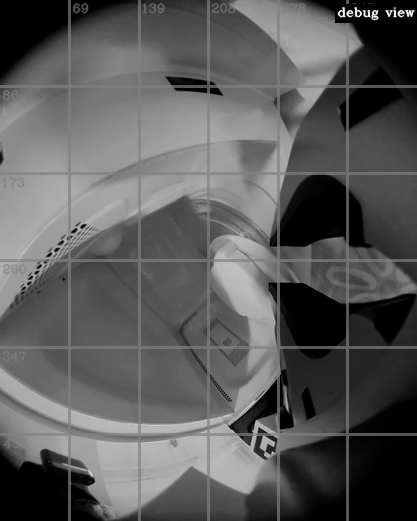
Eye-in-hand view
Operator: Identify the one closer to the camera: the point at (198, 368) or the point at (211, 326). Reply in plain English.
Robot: Comparing the point at (198, 368) and the point at (211, 326), the smaller distance from the camera belongs to the point at (198, 368).
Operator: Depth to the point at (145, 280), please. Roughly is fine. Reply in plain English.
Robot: In this image, the depth of the point at (145, 280) is roughly 26 centimetres.
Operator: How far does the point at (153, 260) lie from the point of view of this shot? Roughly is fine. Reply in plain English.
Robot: The photo places the point at (153, 260) at a depth of 27 centimetres.
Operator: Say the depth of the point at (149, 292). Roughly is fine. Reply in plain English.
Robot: The point at (149, 292) appears at a camera distance of 27 centimetres.
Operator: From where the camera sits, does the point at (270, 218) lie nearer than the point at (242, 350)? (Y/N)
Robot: Y
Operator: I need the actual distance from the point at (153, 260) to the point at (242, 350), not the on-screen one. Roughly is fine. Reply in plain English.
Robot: A straight line from the point at (153, 260) to the point at (242, 350) would be 28 centimetres long.
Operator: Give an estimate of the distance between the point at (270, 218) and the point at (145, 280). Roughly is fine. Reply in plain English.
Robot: The direct distance between the point at (270, 218) and the point at (145, 280) works out to 27 centimetres.
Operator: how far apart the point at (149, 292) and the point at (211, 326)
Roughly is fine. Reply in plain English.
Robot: The direct distance between the point at (149, 292) and the point at (211, 326) works out to 19 centimetres.
